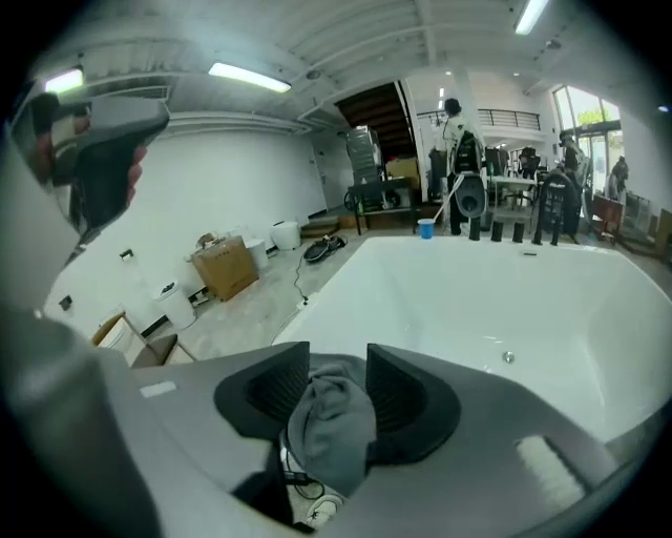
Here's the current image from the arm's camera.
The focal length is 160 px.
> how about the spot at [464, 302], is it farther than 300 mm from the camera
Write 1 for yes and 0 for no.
1
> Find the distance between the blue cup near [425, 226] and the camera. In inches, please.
24.4 in
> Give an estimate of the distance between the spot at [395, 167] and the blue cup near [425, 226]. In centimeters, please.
227.3 cm
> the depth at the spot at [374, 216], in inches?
111.5 in
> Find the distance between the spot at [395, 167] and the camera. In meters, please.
2.279 m
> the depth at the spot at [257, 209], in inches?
106.1 in
